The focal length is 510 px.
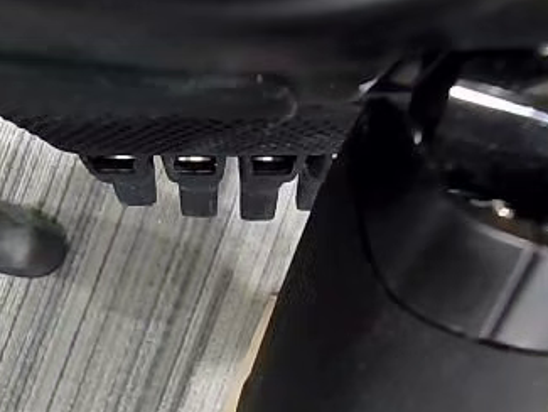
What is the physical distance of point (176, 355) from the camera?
536 mm

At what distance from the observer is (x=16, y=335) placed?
47.5 cm

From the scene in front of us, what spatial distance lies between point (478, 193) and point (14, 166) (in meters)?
0.491

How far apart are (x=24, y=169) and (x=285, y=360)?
0.472m

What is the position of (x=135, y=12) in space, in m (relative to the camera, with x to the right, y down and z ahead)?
(-0.014, -0.019, 0.051)

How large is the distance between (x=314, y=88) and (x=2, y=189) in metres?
0.481

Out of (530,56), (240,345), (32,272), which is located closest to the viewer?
(530,56)

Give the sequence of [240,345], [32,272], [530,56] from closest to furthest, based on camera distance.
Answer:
[530,56] < [32,272] < [240,345]

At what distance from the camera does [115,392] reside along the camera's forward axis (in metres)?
0.511

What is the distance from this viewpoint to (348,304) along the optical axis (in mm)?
63

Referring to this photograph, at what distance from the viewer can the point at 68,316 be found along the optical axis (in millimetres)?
492

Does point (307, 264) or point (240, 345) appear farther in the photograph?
point (240, 345)

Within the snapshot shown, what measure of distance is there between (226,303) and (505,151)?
51.7cm

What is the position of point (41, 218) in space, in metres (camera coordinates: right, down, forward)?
(-0.225, 0.013, 0.478)

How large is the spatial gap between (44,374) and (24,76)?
0.504 m

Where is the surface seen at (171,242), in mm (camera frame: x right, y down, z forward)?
(-109, 39, 531)

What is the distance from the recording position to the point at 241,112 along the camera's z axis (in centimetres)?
7.2

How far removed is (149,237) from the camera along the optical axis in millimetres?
521

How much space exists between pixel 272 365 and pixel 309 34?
0.046 m

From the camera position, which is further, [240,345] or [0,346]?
[240,345]

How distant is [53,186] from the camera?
48.4 cm

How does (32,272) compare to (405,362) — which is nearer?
(405,362)

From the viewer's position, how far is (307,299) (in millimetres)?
68
